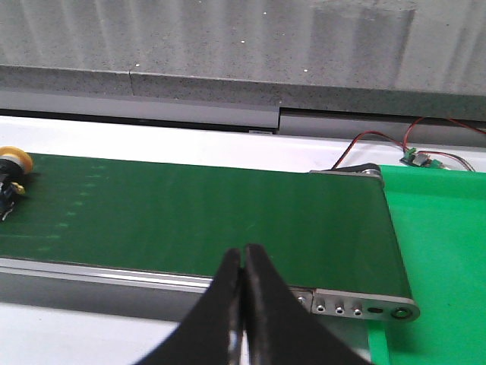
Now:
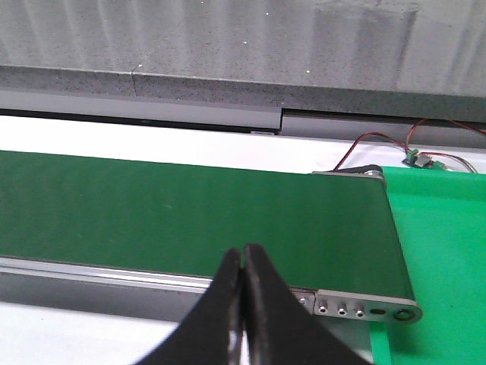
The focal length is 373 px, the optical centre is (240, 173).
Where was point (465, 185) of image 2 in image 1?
[463, 184]
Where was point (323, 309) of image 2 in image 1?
[320, 307]
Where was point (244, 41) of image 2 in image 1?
[242, 40]
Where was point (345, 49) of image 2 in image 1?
[343, 47]
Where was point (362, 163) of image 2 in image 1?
[360, 161]
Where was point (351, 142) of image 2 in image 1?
[349, 141]
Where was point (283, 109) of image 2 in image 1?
[281, 108]
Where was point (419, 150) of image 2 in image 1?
[417, 149]
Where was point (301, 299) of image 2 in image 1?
[299, 298]
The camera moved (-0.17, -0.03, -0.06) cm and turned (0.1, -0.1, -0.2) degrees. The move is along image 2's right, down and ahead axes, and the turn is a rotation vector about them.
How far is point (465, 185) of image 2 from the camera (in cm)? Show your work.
Same point in image 1: (463, 184)
Lens distortion: small
Corrected for the turn = (463, 184) rotated by (-0.1, 0.1, 0.2) degrees = (464, 185)
Disparity in x = 464 - 465 = -1 px, too small to triangulate
Depth ≈ 47.2 cm
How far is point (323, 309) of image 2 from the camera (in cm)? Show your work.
Same point in image 1: (320, 307)
Lens distortion: small
Corrected for the turn = (320, 307) rotated by (-0.1, 0.1, 0.2) degrees = (320, 308)
Disparity in x = 320 - 323 = -3 px, too small to triangulate
Depth ≈ 30.1 cm
